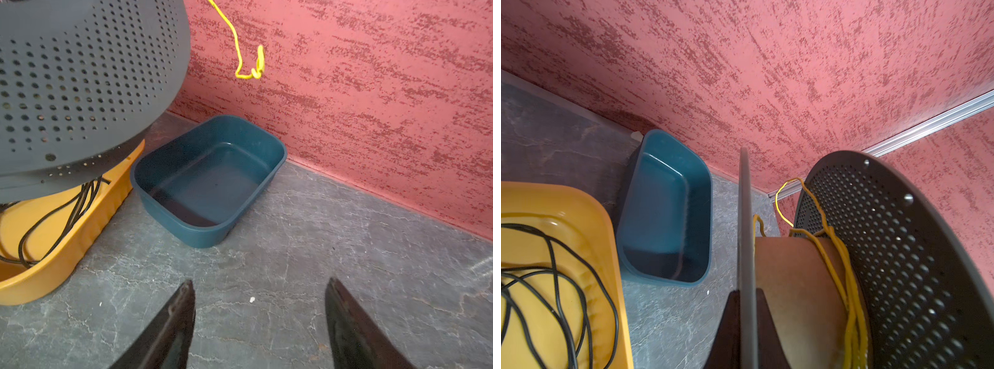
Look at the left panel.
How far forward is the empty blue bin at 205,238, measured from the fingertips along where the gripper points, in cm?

About 14.9 centimeters.

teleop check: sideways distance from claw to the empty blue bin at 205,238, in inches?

Left by 2.4 inches.

